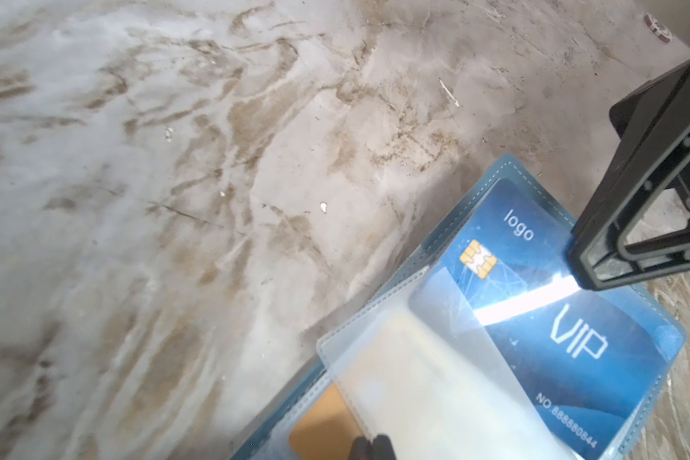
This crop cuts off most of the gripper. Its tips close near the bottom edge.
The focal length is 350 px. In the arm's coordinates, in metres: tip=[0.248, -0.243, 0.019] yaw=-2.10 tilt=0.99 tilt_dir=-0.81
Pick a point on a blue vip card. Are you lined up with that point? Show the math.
Blue vip card: at (588, 347)
Where the gripper would land if lowered vertically: (357, 454)
Error right in the picture: about 0.080 m
Error up in the picture: about 0.031 m
Picture right, in the arm's axes = (cos(yaw), sin(yaw)) = (cos(-2.10), sin(-2.10)) = (-0.505, -0.863)
Picture up, in the arm's axes = (-sin(yaw), cos(yaw)) = (0.863, -0.505)
Move = error right * picture right + error up * picture up = 0.080 * (-0.505, -0.863) + 0.031 * (0.863, -0.505) = (-0.014, -0.085) m
Goal = tip + move = (0.248, -0.243) + (-0.014, -0.085) = (0.234, -0.328) m
Length of the move = sqrt((-0.014)^2 + (-0.085)^2) = 0.086 m
Lined up (within 0.02 m)? 0.086 >= 0.02, so no
